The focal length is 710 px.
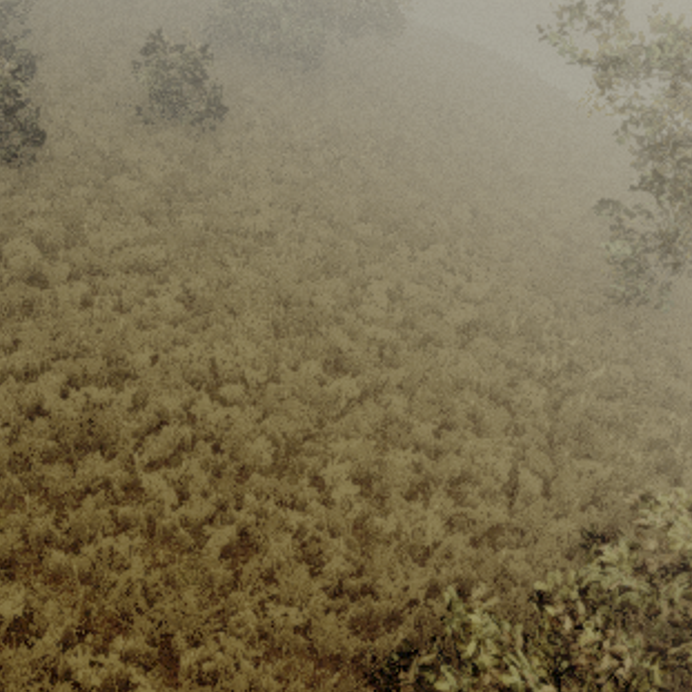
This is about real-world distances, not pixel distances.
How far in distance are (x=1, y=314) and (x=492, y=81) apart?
3288 centimetres

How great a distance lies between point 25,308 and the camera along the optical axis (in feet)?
41.1

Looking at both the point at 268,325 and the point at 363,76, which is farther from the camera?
the point at 363,76

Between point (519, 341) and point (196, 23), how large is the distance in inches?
998

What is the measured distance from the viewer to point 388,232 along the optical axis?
18906 millimetres

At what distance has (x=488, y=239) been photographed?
61.3 ft

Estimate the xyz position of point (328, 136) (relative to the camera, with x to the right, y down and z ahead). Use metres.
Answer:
(-0.56, -6.93, 22.51)

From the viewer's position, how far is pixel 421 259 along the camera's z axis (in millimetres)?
17207

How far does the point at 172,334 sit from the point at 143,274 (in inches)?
92.9

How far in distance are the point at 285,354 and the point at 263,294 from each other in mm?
1780

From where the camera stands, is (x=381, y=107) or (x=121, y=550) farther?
(x=381, y=107)

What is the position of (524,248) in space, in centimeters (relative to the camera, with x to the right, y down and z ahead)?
(503, -287, 1991)

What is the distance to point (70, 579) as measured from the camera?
888 centimetres

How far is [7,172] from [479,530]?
1226cm

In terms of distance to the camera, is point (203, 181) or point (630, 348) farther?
point (203, 181)

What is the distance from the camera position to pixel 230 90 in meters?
24.1

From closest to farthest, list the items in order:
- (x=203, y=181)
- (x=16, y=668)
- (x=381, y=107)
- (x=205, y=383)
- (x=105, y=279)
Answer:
(x=16, y=668), (x=205, y=383), (x=105, y=279), (x=203, y=181), (x=381, y=107)

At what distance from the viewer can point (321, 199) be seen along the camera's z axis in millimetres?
19122

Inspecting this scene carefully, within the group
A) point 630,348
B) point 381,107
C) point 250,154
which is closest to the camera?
point 630,348

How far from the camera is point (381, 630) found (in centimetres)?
935

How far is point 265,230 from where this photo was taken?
1704cm

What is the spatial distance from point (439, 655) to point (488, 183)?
1830 centimetres

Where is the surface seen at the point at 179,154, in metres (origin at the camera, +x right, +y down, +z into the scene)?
(-4.54, -5.29, 18.80)
